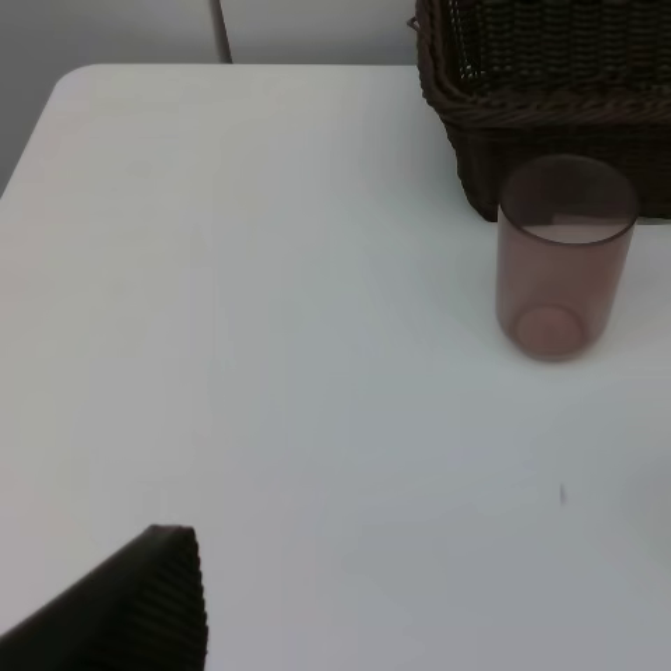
- Please say if the cup seen at column 564, row 259 is on the left or right of the tool.
- It's right for the cup seen at column 564, row 259.
- With 40 centimetres more along my pointing direction, would I still be short of the cup seen at column 564, row 259?
- Nope.
